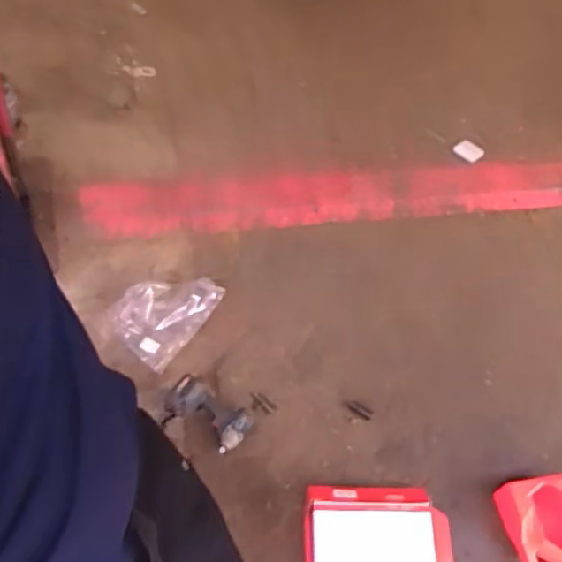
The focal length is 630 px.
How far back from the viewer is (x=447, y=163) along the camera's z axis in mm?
2432

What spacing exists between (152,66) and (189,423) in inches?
61.78

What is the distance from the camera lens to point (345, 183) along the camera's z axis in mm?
2275

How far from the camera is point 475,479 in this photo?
5.433 feet

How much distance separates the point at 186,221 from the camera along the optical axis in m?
2.127

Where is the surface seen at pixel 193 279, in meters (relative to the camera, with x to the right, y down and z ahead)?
(-0.268, -0.001, 1.921)

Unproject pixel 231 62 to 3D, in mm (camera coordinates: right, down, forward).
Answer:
(-204, -900, 2714)

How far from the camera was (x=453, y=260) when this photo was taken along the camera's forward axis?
7.040 feet

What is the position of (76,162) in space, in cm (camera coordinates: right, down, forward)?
(-75.0, -43.0, 235.4)

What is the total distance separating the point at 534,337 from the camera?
203.0 cm

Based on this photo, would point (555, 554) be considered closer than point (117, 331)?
Yes

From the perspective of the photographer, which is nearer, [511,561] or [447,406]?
[511,561]

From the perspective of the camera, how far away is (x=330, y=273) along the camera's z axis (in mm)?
2075

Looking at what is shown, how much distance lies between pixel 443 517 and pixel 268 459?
1.570 feet

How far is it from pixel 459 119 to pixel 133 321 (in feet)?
5.190

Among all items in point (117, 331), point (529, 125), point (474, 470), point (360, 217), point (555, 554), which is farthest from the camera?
point (529, 125)

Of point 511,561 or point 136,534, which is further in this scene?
point 511,561

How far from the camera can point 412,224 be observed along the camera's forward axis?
7.272 feet

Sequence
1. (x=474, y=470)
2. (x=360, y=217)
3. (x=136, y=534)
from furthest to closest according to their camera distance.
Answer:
(x=360, y=217), (x=474, y=470), (x=136, y=534)

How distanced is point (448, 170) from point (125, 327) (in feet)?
4.323

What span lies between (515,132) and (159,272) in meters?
1.595

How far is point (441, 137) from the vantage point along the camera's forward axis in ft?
8.330

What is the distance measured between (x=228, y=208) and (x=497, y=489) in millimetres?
1234
